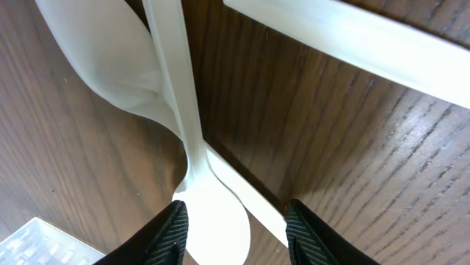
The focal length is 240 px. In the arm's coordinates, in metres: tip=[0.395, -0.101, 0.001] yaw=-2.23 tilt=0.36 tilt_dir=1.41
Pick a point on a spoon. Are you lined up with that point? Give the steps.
Spoon: at (139, 77)
Going straight down, the gripper lands at: (241, 195)
Error right in the picture ≈ -0.039 m
Error up in the picture ≈ 0.050 m
Picture right, in the arm's axes = (cos(yaw), sin(yaw)) = (cos(-2.23), sin(-2.23)) = (-0.612, -0.790)
Picture up, in the arm's axes = (-sin(yaw), cos(yaw)) = (0.790, -0.612)
Move = error right * picture right + error up * picture up = -0.039 * (-0.612, -0.790) + 0.050 * (0.790, -0.612) = (0.063, 0.000) m
Goal = tip + move = (0.395, -0.101) + (0.063, 0.000) = (0.458, -0.101) m
Length of the move = sqrt(0.063^2 + 0.000^2) = 0.063 m
Lined up (within 0.02 m)? 0.063 >= 0.02, so no
